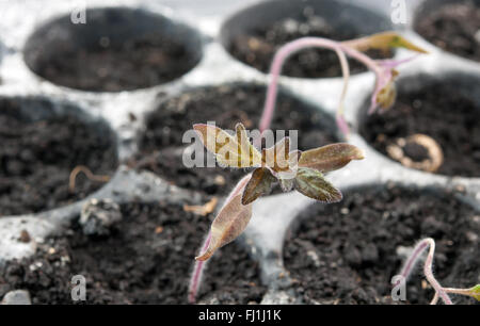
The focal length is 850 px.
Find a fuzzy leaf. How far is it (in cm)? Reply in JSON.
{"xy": [383, 43], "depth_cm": 16.5}
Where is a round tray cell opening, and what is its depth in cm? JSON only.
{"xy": [225, 116], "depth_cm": 20.3}
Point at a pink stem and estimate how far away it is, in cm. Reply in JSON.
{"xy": [205, 247], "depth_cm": 14.6}
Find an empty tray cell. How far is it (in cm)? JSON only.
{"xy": [113, 50], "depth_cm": 24.3}
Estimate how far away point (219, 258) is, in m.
0.164
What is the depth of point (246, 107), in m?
0.208
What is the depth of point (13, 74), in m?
0.212
